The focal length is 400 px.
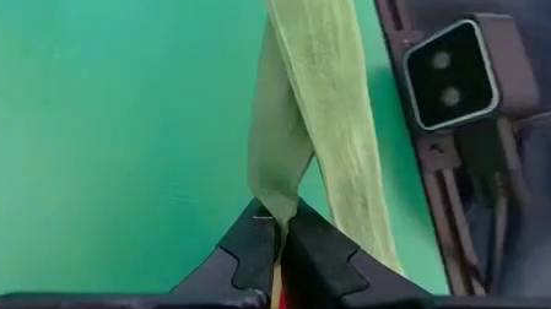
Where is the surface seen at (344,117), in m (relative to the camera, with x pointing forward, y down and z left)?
(0.094, -0.009, -0.016)

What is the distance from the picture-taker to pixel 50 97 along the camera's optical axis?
15.0 cm

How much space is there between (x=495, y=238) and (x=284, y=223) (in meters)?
0.166

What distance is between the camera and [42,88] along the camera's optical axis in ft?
0.491

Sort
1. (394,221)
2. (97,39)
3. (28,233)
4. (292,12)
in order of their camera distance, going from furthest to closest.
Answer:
1. (394,221)
2. (97,39)
3. (28,233)
4. (292,12)

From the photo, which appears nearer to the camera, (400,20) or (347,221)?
(347,221)

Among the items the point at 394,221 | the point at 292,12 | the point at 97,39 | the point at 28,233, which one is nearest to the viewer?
the point at 292,12

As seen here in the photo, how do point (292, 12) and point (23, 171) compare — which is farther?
point (23, 171)

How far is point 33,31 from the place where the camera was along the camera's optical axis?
0.501ft

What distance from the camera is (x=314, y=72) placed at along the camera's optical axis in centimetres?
9.0

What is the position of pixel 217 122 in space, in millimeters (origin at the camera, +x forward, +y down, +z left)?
(173, -14, 26)

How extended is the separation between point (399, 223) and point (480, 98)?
0.218 feet

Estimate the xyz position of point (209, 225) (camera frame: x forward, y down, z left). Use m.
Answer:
(0.163, 0.029, 0.028)

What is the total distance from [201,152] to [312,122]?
8.8cm

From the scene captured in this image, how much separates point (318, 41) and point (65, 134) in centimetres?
11.1

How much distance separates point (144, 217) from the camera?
0.507 feet

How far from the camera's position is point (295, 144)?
9.3 centimetres

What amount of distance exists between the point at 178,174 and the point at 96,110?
0.139 ft

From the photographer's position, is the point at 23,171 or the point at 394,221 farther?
the point at 394,221

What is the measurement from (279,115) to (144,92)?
0.305 feet

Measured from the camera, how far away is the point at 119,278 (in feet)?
0.482

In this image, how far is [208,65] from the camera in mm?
177

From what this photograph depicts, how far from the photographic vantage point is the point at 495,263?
208mm
